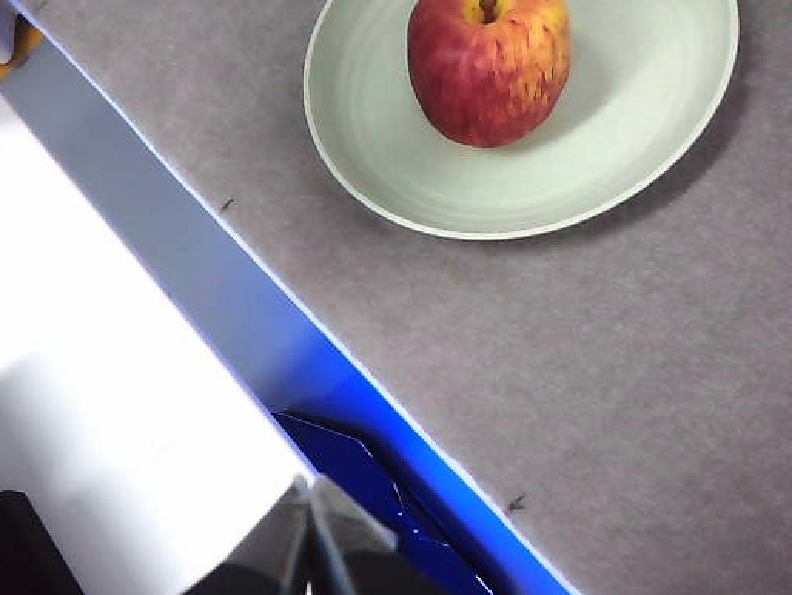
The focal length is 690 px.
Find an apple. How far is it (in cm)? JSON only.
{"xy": [489, 57], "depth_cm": 28.6}
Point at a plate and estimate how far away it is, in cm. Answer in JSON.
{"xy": [654, 57], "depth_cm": 33.0}
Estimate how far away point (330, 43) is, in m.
0.371
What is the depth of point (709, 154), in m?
0.317
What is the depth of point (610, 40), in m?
0.342
